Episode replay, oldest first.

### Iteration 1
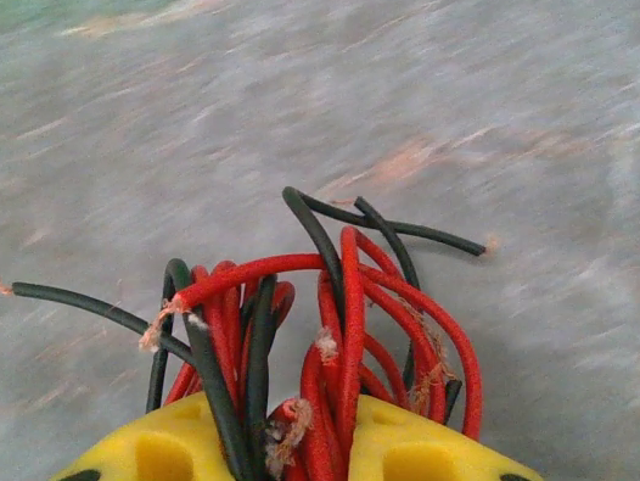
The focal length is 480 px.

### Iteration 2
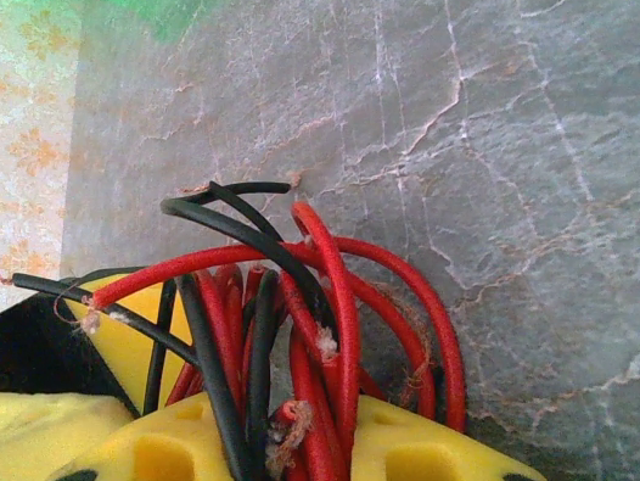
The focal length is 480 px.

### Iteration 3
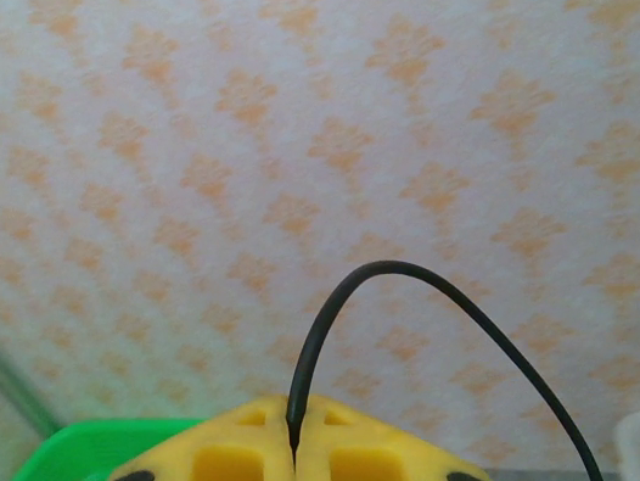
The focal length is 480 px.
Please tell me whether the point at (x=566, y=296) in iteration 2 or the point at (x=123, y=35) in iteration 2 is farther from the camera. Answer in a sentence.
I think the point at (x=123, y=35) in iteration 2.
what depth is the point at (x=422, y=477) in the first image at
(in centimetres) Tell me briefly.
6.7 cm from the camera.
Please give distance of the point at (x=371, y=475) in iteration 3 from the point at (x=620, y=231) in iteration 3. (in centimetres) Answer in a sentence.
I'd say 42.5 cm.
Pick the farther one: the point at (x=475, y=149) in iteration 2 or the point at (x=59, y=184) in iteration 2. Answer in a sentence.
The point at (x=59, y=184) in iteration 2, it's more distant.
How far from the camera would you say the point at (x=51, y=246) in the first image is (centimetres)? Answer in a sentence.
I'd say 19.7 cm.
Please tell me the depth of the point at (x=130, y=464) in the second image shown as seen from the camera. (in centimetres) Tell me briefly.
6.3 cm.
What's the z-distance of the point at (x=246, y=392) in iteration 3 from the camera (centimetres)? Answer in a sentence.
Its depth is about 65.5 cm.
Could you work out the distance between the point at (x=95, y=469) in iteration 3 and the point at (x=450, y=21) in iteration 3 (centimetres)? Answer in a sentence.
That's roughly 86.9 cm.
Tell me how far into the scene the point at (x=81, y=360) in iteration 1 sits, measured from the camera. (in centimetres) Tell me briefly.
17.9 cm.
